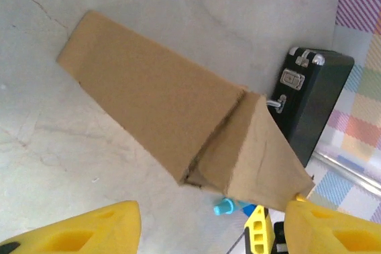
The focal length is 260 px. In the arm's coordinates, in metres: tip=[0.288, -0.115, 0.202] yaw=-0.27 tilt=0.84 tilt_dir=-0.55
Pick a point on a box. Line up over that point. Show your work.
Box: pixel (154, 101)
Going straight down, the gripper lands at: (28, 60)
Offset right in the picture ≈ 0.028 m
Offset up in the picture ≈ 0.004 m
Picture right, in the arm's axes = (cos(yaw), sin(yaw)) = (cos(-0.27), sin(-0.27)) = (0.964, -0.267)
Picture up, in the arm's axes = (-sin(yaw), cos(yaw)) = (0.267, 0.964)
Move = offset right * picture right + offset up * picture up = 0.028 * (0.964, -0.267) + 0.004 * (0.267, 0.964) = (0.028, -0.004) m
Target = tip + move = (0.288, -0.115) + (0.028, -0.004) = (0.316, -0.119) m
Length of the move = sqrt(0.028^2 + (-0.004)^2) = 0.028 m
Lined up before the move (within 0.02 m)? 0.028 >= 0.02, so no
